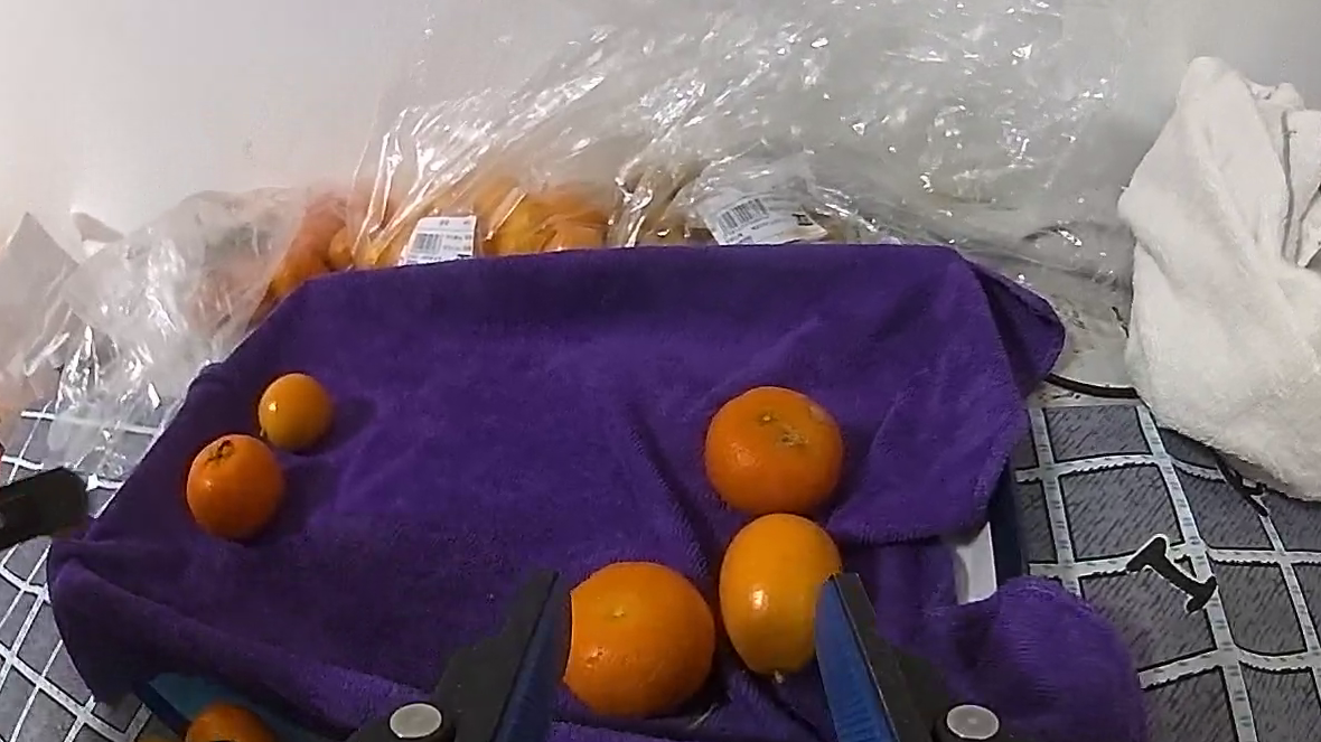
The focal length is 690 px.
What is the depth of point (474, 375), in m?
0.291
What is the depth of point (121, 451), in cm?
29.4
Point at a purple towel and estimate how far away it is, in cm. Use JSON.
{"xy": [521, 407], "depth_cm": 26.9}
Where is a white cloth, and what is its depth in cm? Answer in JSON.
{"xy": [1267, 347], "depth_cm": 15.9}
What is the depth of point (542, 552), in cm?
21.2
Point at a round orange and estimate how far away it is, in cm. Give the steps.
Position in the image: (781, 560)
Endpoints: (749, 668), (796, 516)
Span in the image = sqrt((796 - 749)**2 + (668 - 516)**2) = 159 px
Actual span ~ 4.0 cm
Depth = focal length * actual span / span in the image = 690 * 4.0 / 159 = 17.4 cm
